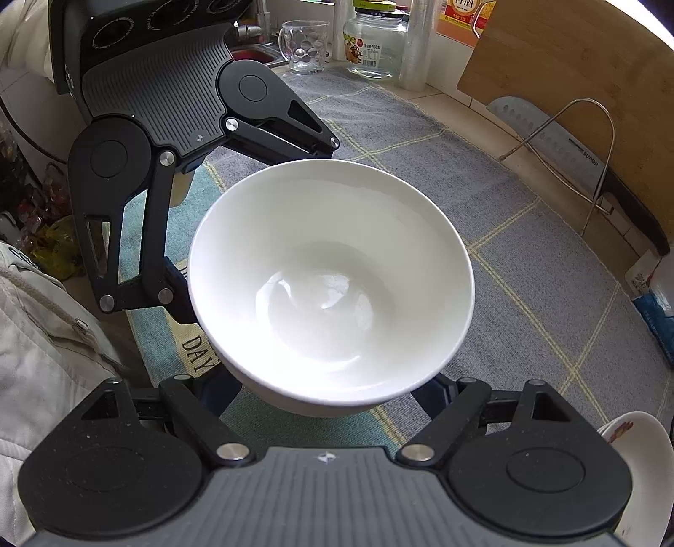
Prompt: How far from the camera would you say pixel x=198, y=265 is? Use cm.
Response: Looks like 10.5 cm.

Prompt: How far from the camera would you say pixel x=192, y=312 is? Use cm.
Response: Looks like 14.0 cm.

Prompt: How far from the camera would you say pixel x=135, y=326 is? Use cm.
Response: Looks like 21.2 cm.

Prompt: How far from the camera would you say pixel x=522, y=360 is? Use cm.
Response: Looks like 20.9 cm.

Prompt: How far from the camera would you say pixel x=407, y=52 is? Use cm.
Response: Looks like 38.9 cm.

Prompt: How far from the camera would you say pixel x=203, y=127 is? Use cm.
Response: Looks like 13.3 cm.

